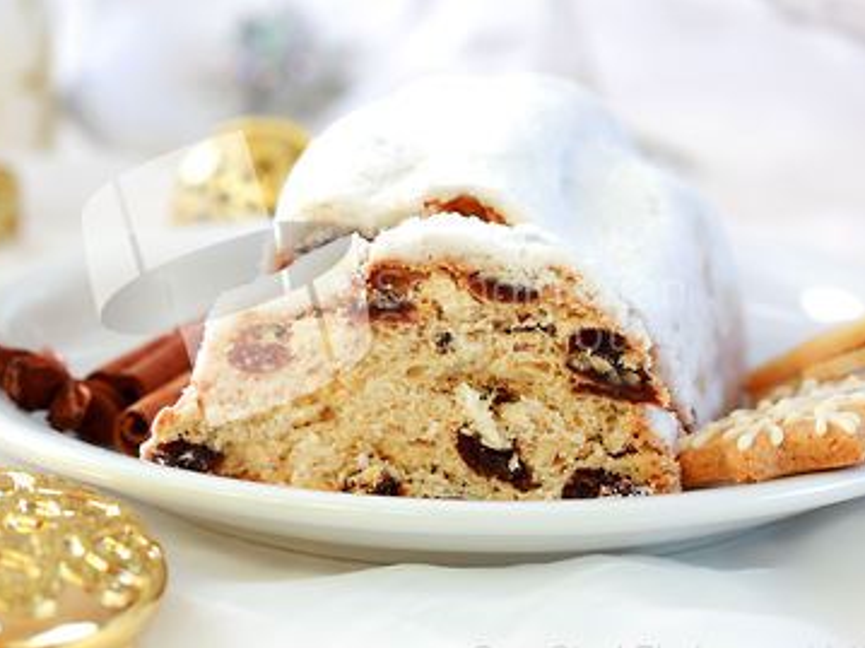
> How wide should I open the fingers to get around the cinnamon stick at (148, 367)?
~1.0 centimeters.
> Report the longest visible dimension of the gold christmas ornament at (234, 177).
~4.4 centimeters.
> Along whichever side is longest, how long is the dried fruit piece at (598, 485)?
~1.4 centimeters.
